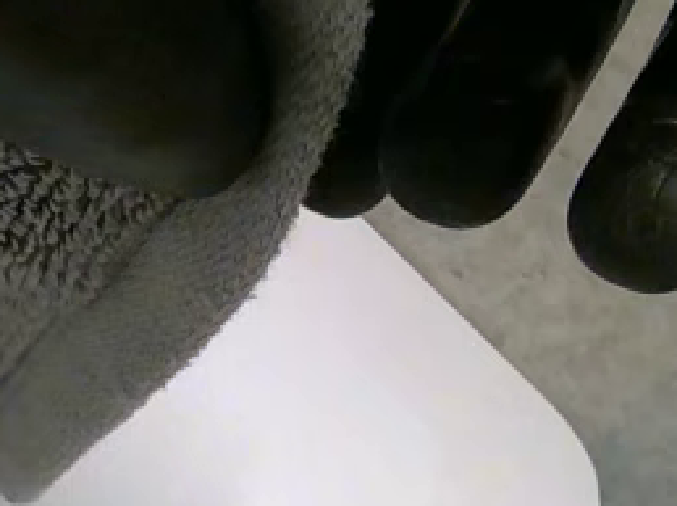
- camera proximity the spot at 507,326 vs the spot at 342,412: spot at 342,412
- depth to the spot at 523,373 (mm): 712
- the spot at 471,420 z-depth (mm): 579
